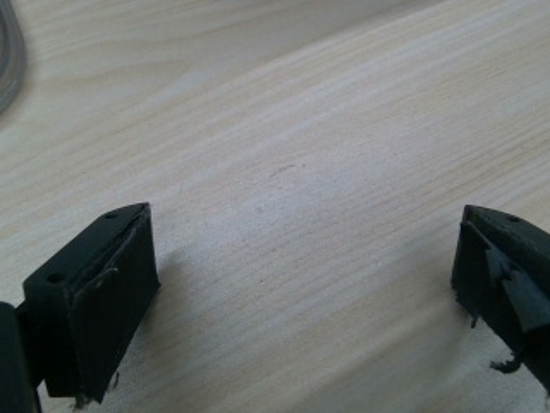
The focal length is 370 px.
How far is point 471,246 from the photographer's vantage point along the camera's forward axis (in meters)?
0.083

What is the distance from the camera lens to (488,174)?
11.8 cm

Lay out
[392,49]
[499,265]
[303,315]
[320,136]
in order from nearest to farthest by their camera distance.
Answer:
1. [499,265]
2. [303,315]
3. [320,136]
4. [392,49]

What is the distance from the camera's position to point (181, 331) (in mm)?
96

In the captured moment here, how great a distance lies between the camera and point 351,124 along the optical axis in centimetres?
12.8

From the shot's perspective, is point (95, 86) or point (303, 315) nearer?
point (303, 315)

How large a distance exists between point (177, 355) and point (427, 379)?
62 mm

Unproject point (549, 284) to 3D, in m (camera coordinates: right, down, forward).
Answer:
(0.049, 0.014, 0.067)

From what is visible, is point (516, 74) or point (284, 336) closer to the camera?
point (284, 336)

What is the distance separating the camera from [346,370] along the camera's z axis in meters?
0.092

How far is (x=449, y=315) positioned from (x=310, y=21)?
0.401 feet

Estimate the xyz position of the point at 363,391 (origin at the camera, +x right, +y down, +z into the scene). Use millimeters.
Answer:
(21, 45, 90)

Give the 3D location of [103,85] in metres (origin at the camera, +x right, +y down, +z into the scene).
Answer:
(-0.063, -0.045, 0.136)

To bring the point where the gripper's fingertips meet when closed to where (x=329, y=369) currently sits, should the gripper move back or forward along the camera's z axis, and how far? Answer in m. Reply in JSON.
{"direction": "back", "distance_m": 0.022}

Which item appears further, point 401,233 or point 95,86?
point 95,86

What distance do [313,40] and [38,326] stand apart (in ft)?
0.438

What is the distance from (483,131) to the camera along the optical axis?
12.6 centimetres

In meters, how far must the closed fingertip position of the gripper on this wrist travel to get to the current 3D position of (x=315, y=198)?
0.011

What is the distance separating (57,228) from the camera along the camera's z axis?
0.359 feet

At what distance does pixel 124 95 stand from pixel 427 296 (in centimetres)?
12.0

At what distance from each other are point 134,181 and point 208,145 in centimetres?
2.6

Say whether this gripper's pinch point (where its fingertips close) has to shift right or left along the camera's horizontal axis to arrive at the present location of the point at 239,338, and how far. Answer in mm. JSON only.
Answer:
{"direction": "left", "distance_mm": 18}

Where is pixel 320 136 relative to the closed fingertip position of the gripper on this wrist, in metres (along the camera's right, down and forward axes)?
(0.007, -0.031, 0.012)

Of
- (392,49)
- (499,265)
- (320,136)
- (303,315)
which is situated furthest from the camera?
(392,49)

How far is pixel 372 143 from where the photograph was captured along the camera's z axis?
0.124 m

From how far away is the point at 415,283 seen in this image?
102 millimetres
